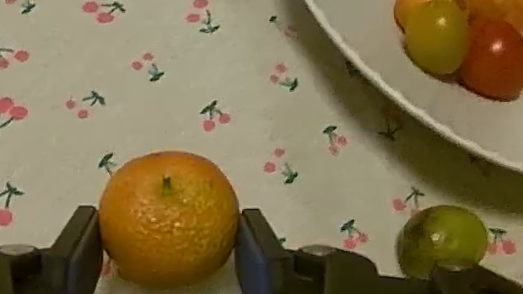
The distance separating the yellow fruit at (166,209) and the green fruit at (442,236) is roughly eleven centimetres.
The true width of the yellow fruit at (166,209) is three centimetres.
In the comparison between the yellow fruit at (166,209) and the green fruit at (442,236), the closer to the camera is the yellow fruit.
